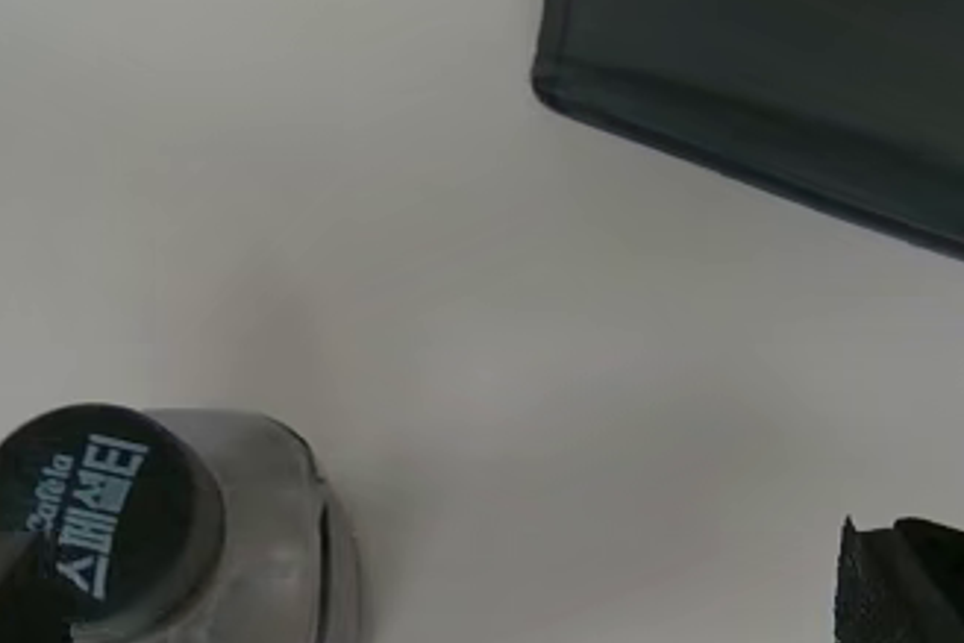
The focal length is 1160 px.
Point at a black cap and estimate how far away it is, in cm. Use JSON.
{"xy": [92, 477], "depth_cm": 18.9}
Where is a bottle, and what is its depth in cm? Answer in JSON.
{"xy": [210, 574], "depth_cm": 19.7}
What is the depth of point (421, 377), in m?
0.367
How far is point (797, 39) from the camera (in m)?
0.316
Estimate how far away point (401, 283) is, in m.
0.374
